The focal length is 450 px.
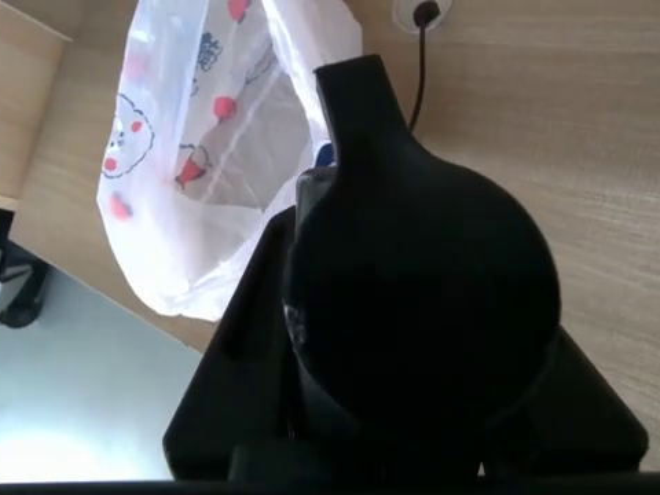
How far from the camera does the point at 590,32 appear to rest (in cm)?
33.6

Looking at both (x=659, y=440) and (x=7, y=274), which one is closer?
(x=659, y=440)

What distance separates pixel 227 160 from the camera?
0.49 m

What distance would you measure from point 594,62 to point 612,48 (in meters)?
0.01

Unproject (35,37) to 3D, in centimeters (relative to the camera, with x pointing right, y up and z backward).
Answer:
(-43.2, 30.7, -64.8)

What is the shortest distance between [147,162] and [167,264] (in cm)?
10.0

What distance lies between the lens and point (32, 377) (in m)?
1.79

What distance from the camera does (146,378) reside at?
151.3 centimetres

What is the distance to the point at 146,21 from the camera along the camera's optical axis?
15.00 inches

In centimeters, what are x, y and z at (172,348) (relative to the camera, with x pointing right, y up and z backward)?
(-52.2, -33.5, -148.2)

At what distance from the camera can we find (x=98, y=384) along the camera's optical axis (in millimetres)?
1611

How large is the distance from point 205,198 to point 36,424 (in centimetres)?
175.6

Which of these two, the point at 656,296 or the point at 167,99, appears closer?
the point at 656,296

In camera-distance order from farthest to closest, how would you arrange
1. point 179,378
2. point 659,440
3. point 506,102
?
point 179,378, point 506,102, point 659,440

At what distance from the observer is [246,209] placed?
1.544ft

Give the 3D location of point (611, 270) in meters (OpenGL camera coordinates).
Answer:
(0.193, -0.016, -0.306)

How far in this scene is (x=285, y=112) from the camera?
18.04 inches

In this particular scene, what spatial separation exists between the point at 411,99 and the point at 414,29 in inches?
2.72

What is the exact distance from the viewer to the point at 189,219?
0.47 meters

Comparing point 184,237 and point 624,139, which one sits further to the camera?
point 184,237

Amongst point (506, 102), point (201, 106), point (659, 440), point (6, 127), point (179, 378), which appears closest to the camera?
point (659, 440)

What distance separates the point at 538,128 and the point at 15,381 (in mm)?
2188

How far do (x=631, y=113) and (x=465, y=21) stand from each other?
0.16 m
